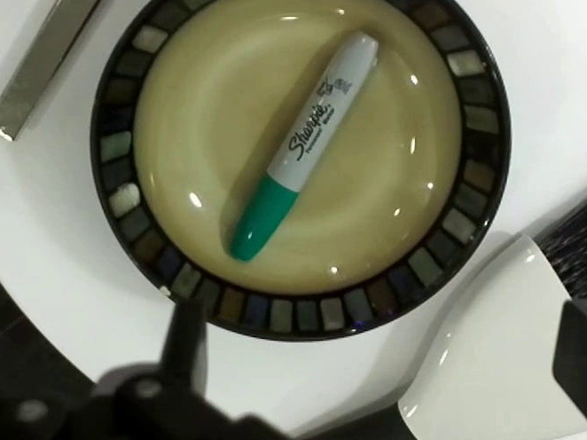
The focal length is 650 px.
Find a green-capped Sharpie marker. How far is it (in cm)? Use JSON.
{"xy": [304, 147], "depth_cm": 34.3}
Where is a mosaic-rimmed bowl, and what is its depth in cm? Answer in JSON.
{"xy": [213, 98], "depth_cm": 34.3}
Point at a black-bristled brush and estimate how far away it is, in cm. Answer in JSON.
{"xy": [496, 360], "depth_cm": 42.3}
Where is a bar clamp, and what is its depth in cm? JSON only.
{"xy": [60, 30], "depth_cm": 32.8}
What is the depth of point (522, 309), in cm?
40.8
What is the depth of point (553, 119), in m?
0.370
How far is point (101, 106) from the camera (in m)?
0.300
